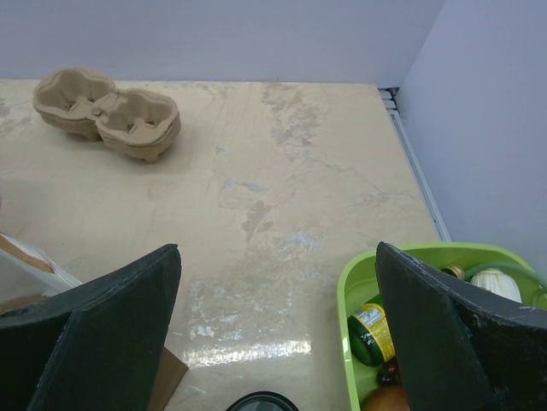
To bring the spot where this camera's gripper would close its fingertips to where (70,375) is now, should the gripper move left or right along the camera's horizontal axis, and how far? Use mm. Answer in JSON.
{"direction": "left", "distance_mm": 44}

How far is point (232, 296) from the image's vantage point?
45.0 cm

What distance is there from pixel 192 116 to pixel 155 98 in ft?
0.31

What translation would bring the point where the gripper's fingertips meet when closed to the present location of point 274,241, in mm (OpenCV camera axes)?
(-7, 28, 350)

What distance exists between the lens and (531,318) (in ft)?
0.21

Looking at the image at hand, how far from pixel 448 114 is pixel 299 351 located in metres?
0.47

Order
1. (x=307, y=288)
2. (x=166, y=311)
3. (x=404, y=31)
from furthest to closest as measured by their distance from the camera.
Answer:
(x=404, y=31) > (x=307, y=288) > (x=166, y=311)

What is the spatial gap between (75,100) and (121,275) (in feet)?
1.86

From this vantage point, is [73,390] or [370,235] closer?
[73,390]

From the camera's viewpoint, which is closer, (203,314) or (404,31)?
(203,314)

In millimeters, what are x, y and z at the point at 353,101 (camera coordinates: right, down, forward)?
(149, -223, 684)

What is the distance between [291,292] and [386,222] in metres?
0.20

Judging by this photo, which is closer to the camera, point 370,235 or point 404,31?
point 370,235

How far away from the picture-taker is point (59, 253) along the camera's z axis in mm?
451

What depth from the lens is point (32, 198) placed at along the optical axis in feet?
1.60

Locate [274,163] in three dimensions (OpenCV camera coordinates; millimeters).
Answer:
(-9, -80, 574)

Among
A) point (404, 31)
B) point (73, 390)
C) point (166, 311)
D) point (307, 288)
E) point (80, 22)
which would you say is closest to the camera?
point (73, 390)

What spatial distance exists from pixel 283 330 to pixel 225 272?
11.0 cm

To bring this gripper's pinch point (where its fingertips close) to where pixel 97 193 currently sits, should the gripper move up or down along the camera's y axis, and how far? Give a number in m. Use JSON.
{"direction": "up", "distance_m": 0.045}

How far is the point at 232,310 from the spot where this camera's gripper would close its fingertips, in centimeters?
31.8

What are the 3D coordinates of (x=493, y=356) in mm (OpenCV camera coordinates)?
(43, 29, 67)

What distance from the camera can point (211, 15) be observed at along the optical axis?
561 mm

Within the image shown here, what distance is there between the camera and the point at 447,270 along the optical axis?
460 millimetres

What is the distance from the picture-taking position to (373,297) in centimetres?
42.9

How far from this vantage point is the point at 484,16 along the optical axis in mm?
505

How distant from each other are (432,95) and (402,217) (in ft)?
0.84

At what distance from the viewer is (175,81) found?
2.138ft
